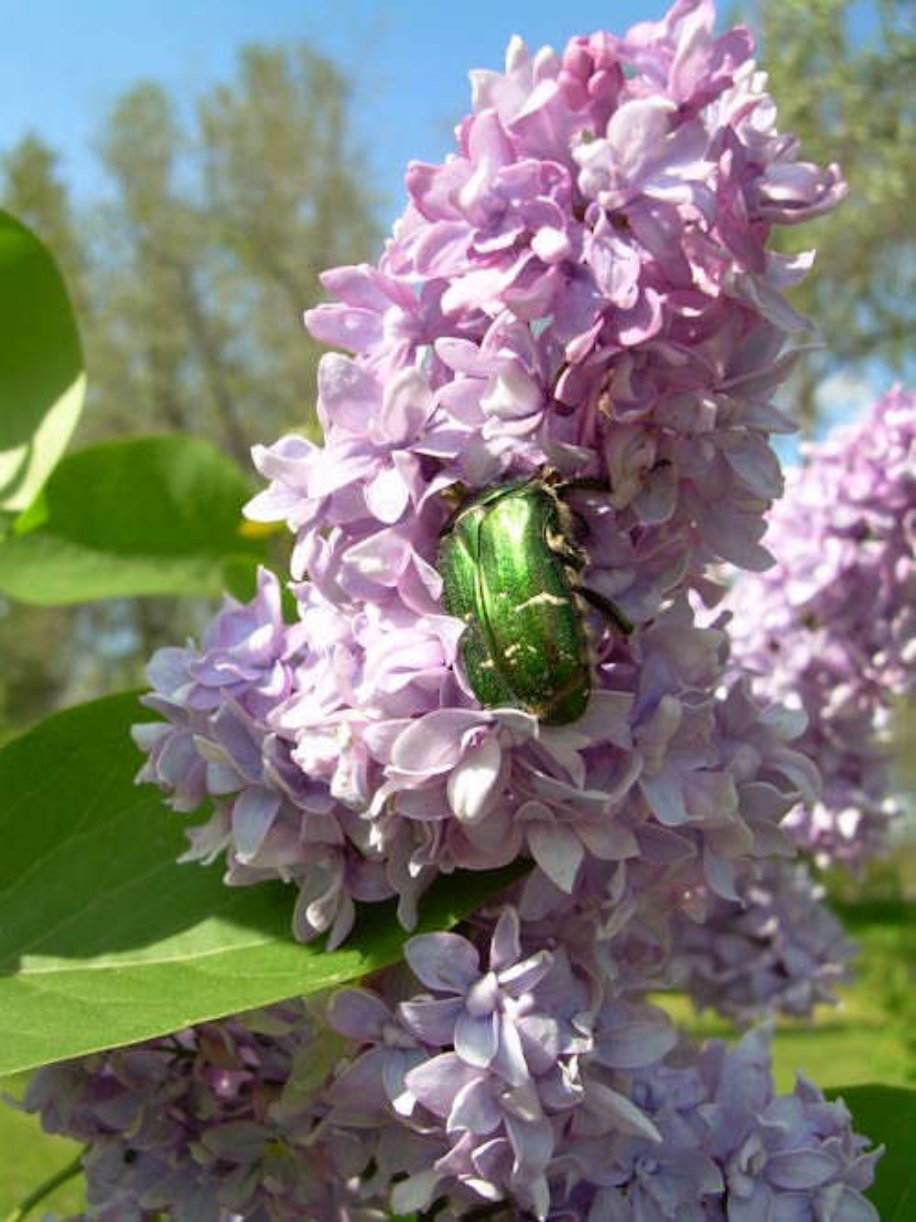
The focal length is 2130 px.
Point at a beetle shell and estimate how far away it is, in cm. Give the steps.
Position in the image: (519, 600)
Opposite edges: (497, 484), (545, 720)
Apparent size = sqrt((545 - 497)^2 + (720 - 484)^2) = 241 px
True size: about 1.9 cm
Distance = focal length * true size / apparent size = 2130 * 1.9 / 241 = 16.8 cm
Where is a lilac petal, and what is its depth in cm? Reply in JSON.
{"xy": [433, 741], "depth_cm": 16.8}
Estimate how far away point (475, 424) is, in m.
0.17
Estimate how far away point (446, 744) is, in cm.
16.8
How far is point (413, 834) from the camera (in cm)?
17.7
